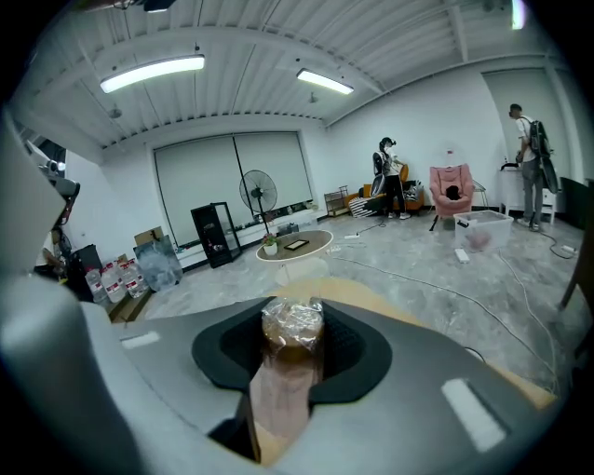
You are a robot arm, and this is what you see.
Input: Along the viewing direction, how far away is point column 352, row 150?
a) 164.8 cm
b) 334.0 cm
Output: b
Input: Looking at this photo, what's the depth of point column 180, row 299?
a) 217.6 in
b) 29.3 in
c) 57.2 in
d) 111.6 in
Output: c
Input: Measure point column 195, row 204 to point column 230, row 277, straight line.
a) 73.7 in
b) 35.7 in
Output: a
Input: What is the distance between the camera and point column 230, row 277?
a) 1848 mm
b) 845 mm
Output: a
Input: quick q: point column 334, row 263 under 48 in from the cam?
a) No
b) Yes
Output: a
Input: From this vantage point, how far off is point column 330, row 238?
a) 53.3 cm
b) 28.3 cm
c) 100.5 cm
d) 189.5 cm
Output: c
